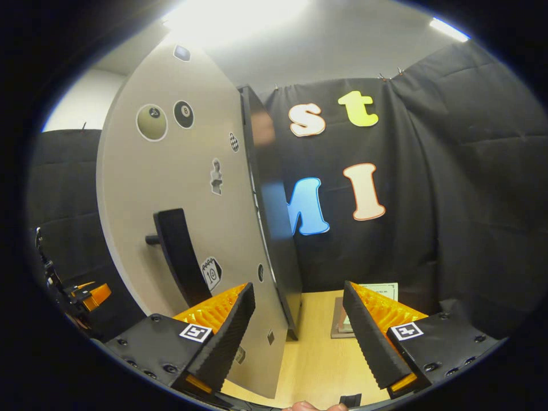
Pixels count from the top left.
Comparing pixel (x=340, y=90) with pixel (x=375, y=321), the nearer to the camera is pixel (x=375, y=321).
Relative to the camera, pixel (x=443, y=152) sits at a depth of 0.507m.
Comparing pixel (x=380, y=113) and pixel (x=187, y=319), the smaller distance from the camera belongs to pixel (x=187, y=319).
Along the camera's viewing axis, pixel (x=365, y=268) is 0.807m out.
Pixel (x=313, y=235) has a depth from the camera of 0.854m.
